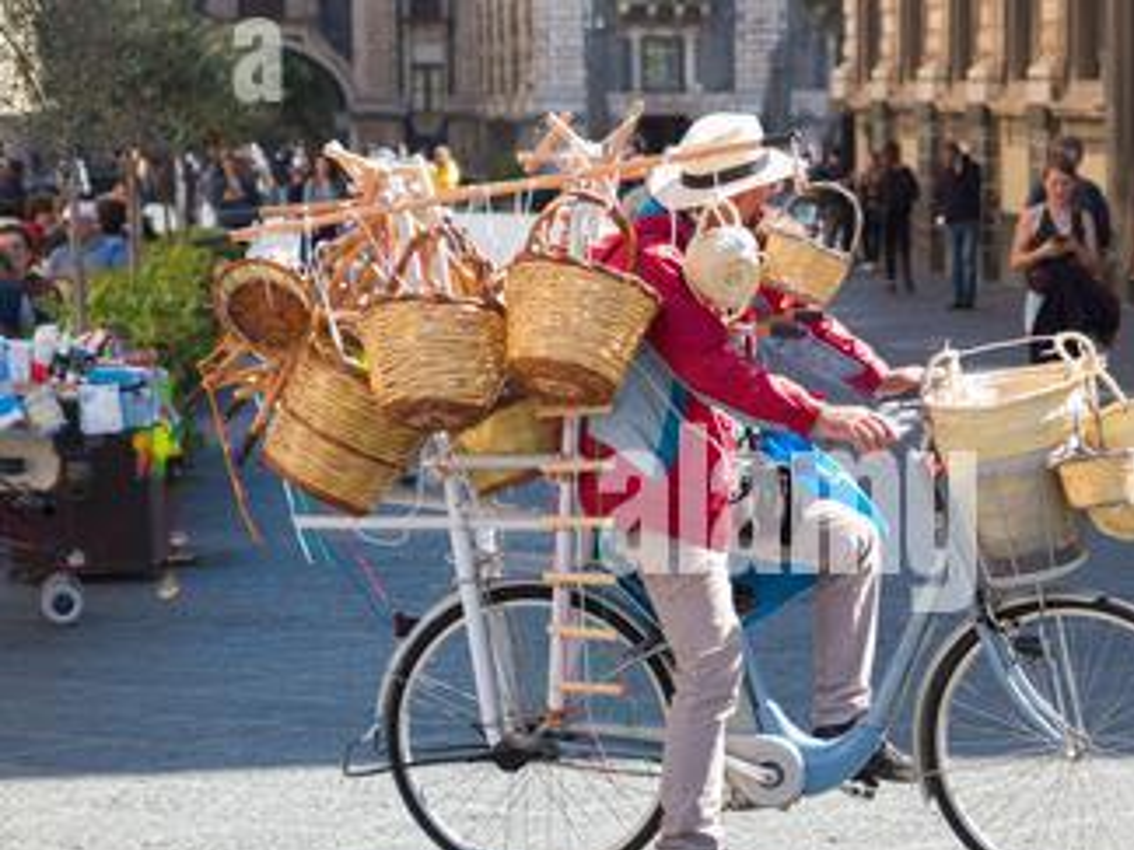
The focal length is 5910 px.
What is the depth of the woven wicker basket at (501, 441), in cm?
1179.0
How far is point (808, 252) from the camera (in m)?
12.488
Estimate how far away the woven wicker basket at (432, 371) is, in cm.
1134.4
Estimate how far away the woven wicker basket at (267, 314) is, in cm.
1182.5
